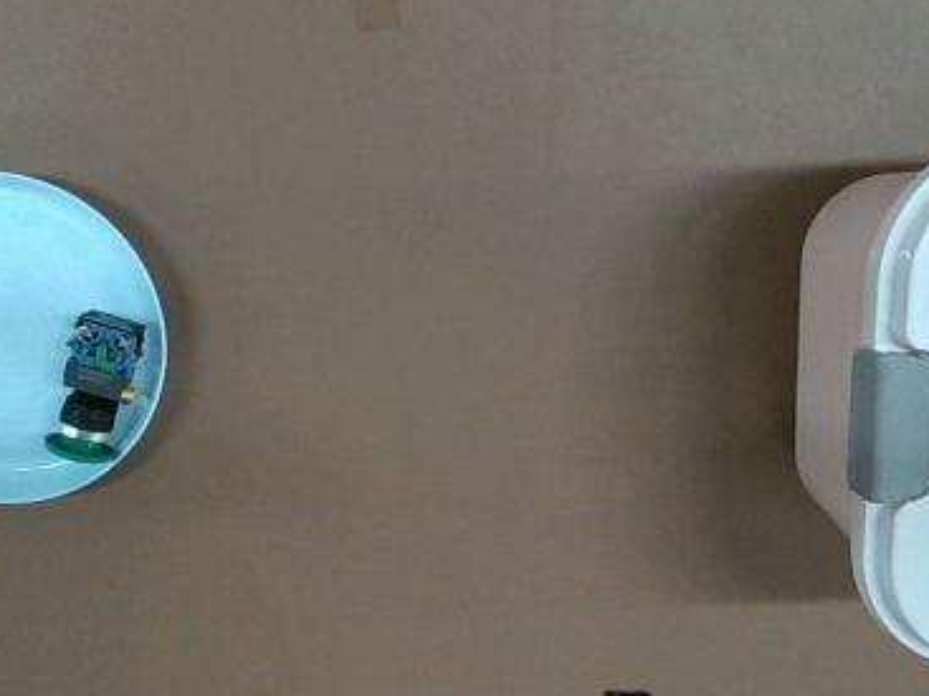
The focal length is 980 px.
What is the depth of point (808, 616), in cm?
59.0
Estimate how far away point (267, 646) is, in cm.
59.1
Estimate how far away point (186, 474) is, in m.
0.568
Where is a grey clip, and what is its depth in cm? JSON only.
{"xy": [902, 421], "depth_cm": 40.4}
